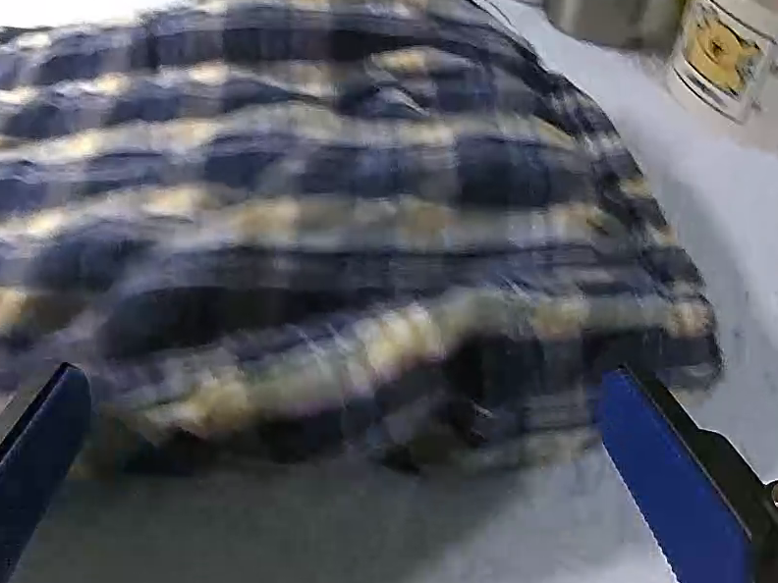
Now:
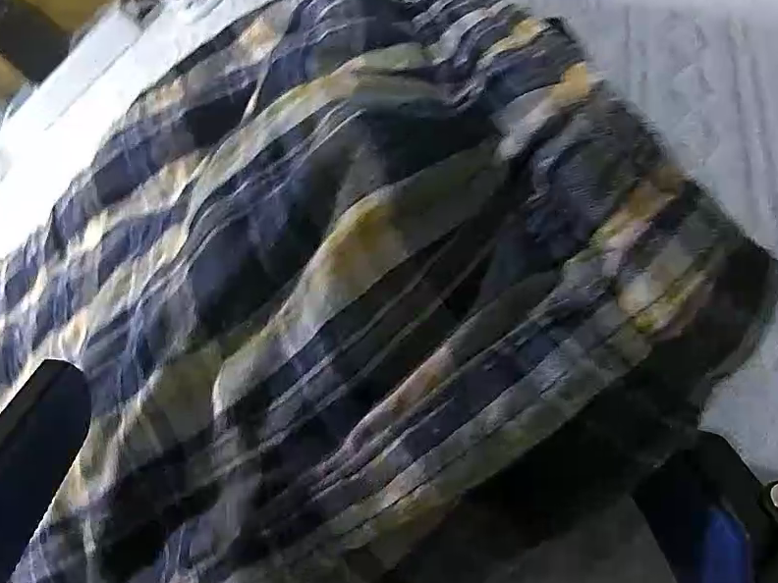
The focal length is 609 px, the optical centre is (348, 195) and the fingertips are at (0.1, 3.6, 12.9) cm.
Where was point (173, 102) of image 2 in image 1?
[319, 10]
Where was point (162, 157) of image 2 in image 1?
[299, 51]
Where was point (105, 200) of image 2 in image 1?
[226, 56]
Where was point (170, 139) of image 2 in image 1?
[311, 41]
